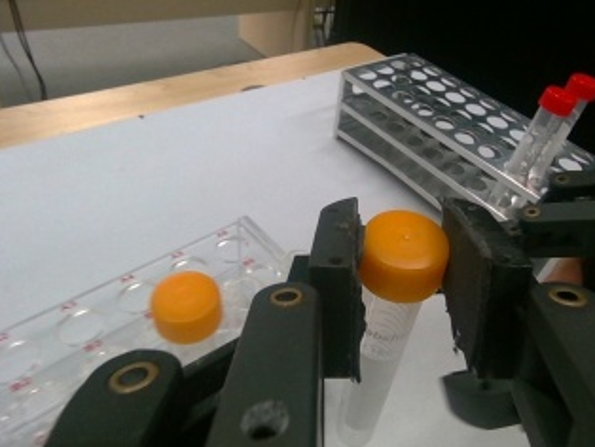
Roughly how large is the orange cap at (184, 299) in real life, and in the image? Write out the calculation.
Real size ≈ 2.3 cm
Edges: (178, 272), (195, 342)
Apparent size = √((195 - 178)² + (342 - 272)²) = 72 px
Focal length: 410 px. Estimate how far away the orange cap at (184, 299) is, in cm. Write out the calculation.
Distance = focal length · real size / apparent size = 410 · 2.3 / 72 = 13.1 cm
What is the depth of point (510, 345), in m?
0.08
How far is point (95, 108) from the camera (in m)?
0.43
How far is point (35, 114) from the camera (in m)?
0.40
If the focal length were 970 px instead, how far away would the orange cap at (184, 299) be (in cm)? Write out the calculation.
Distance = focal length · real size / apparent size = 970 · 2.3 / 72 = 31.0 cm
